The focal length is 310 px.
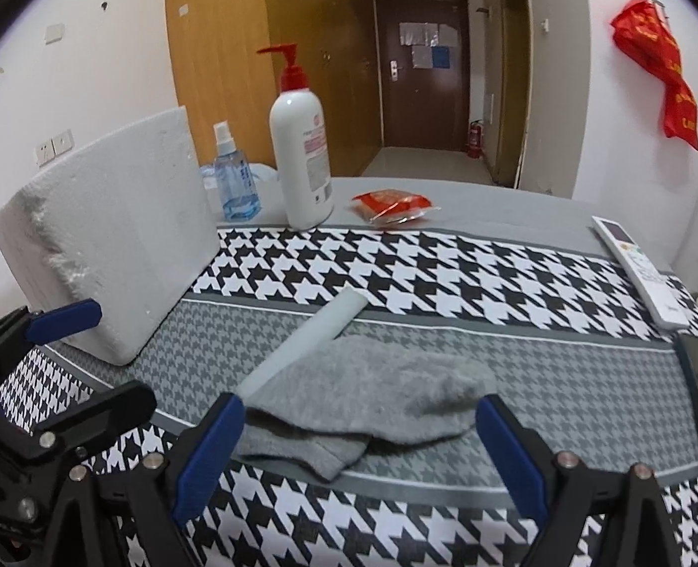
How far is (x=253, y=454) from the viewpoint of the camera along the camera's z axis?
130 millimetres

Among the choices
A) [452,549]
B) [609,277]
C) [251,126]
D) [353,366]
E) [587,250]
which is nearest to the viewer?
[452,549]

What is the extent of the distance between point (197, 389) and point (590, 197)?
4.546 ft

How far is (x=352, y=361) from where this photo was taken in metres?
0.160

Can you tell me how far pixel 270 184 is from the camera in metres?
0.464

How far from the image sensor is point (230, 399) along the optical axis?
0.329ft

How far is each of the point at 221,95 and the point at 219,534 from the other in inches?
62.61

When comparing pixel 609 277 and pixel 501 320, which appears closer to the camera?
pixel 501 320

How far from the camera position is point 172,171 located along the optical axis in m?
0.220

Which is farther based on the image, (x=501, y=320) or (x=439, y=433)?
(x=501, y=320)

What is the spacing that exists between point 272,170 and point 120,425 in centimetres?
141.3

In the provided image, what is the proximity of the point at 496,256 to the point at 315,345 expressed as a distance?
183mm

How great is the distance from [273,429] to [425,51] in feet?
12.533

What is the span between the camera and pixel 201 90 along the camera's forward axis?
3.836ft

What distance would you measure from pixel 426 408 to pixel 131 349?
0.214m

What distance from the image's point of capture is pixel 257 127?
126.0cm

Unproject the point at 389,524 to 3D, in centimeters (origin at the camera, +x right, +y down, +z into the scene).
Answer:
(1.7, 10.6, 10.4)

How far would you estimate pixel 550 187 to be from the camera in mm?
1191

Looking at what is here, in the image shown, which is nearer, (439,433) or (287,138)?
(439,433)

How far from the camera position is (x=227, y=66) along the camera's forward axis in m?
1.071

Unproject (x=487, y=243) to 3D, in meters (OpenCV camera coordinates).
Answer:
(0.133, -0.040, 0.273)

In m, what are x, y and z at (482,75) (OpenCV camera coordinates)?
(1.462, -2.412, 2.635)

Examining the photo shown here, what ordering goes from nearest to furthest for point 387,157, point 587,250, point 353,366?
point 353,366 < point 587,250 < point 387,157
